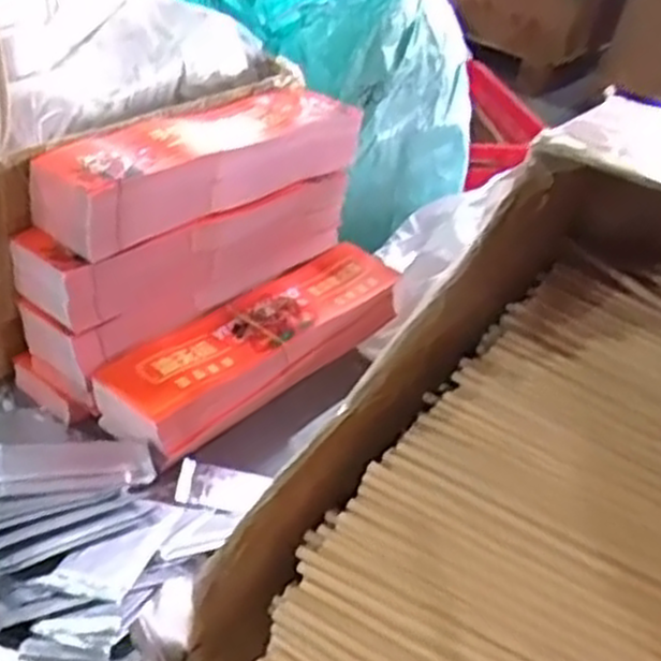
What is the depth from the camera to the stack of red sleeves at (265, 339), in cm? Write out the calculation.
Opposite edges: (102, 426), (398, 275)
True size across the line of sight ~ 30.9 cm
Apparent size = sqrt((398 - 102)**2 + (426 - 275)**2) = 332 px
Focal length ~ 860 px
Depth = focal length * true size / apparent size = 860 * 30.9 / 332 = 80.0 cm
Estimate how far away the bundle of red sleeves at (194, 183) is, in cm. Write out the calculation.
Opposite edges: (35, 226), (358, 109)
True size across the line of sight ~ 30.7 cm
Apparent size = sqrt((358 - 35)**2 + (226 - 109)**2) = 344 px
Depth = focal length * true size / apparent size = 860 * 30.7 / 344 = 76.8 cm
